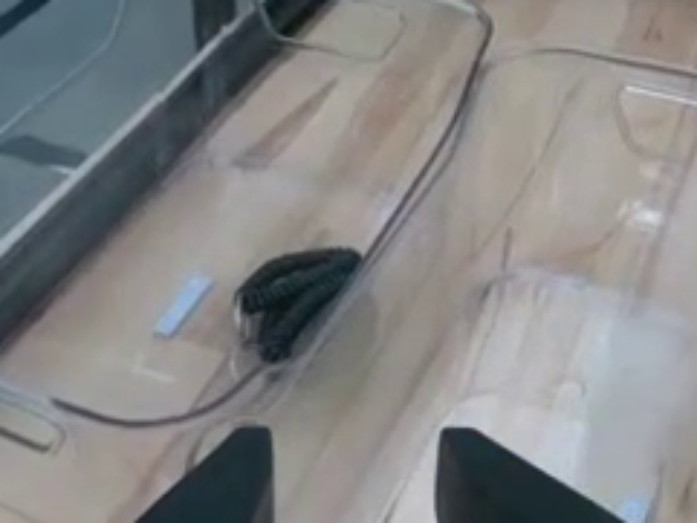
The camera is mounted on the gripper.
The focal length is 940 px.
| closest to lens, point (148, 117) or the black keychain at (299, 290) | The black keychain at (299, 290) |
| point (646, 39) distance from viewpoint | 0.59m |
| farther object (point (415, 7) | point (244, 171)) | Point (415, 7) |
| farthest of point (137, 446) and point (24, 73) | Point (24, 73) |
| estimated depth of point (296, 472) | 0.35m |
